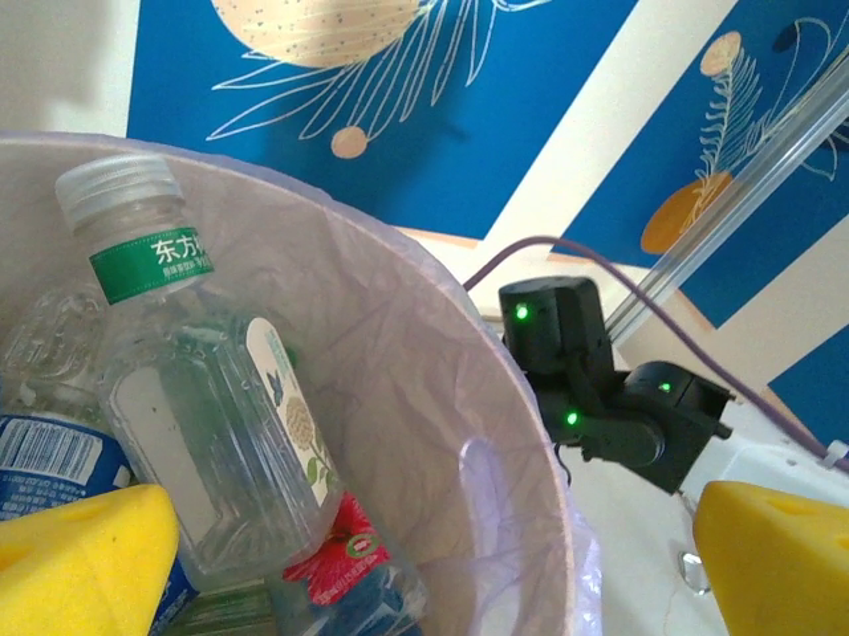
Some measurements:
fingers to the green label at column 153, row 264 forward along the tool axis (inches)	4.1
sideways and up-down TCP shift to the green label at column 153, row 264 (inches)	3.9 left / 0.4 up
fingertip distance (the lilac bag liner at column 438, row 399) (inches)	6.0
